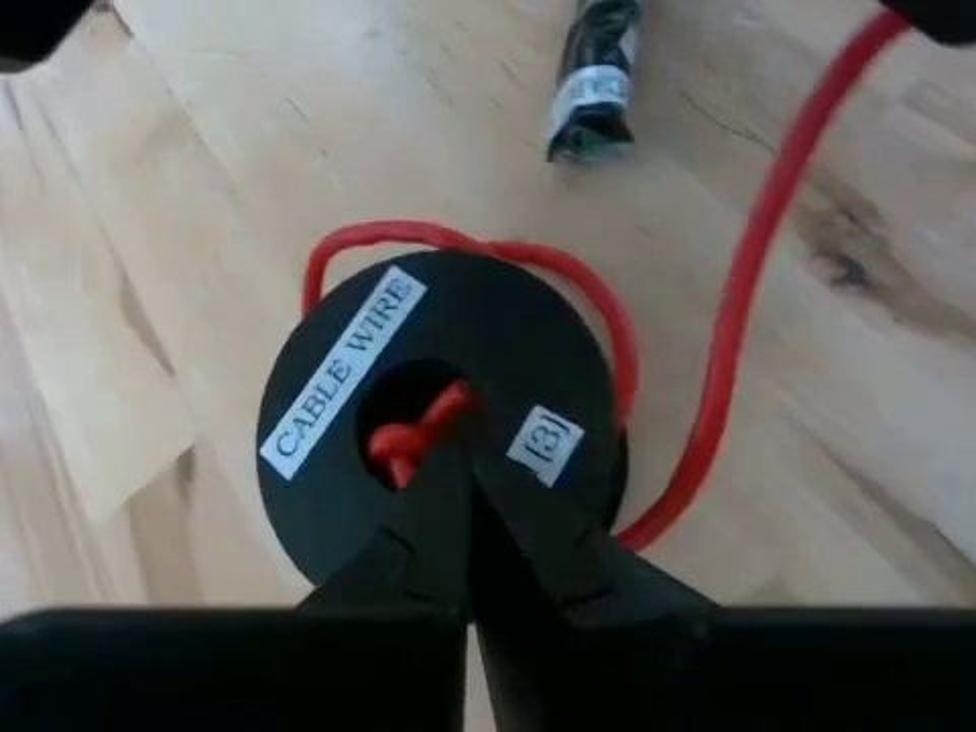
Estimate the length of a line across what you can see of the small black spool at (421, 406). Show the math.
Actual size: about 6.5 cm
Edge pixels: (257, 439), (608, 370)
Size in the image = sqrt((608 - 257)^2 + (439 - 370)^2) = 358 px
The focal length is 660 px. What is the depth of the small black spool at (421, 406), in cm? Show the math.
Distance = focal length * actual size / size in the image = 660 * 6.5 / 358 = 12.0 cm
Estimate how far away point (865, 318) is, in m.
0.126
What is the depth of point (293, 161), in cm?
19.0
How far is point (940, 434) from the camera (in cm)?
11.7
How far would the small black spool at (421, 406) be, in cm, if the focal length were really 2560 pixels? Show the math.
Distance = focal length * actual size / size in the image = 2560 * 6.5 / 358 = 46.5 cm
